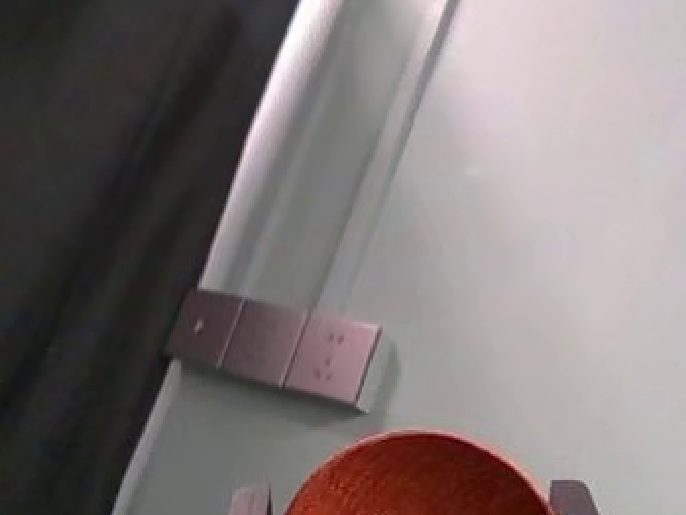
Distance of the spot at (605, 279) from the lens?

approximately 784 mm

What's the camera's distance to the spot at (365, 94)?

approximately 1020 mm

The spot at (300, 112) and the spot at (167, 269): distance?

approximately 276 mm

Could you check which is nearer to the camera, the spot at (684, 338) or the spot at (300, 112)?

the spot at (684, 338)

Next, the distance between the spot at (605, 279) and the spot at (365, 94).

approximately 402 mm

What's the z-distance of the spot at (650, 5) from the camera?

approximately 885 mm

Along the viewing direction, how far away is the spot at (167, 269)?

approximately 958 mm

How far away does the spot at (513, 255) sit from the point where this was shot?

approximately 837 mm

